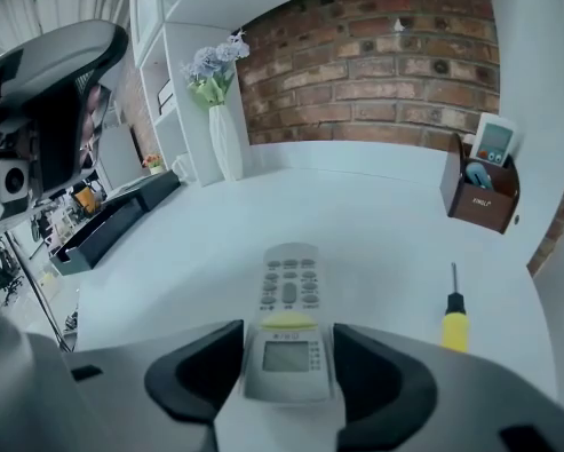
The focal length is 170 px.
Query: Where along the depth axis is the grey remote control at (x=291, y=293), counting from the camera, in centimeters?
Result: About 10.1 cm
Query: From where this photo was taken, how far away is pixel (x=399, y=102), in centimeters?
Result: About 33.1 cm
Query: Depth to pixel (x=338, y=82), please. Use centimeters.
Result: About 39.7 cm
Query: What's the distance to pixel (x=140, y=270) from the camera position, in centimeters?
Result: About 20.1 cm
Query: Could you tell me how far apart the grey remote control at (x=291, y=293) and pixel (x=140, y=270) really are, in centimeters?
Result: About 22.9 cm
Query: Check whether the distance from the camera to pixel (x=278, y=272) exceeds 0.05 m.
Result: Yes
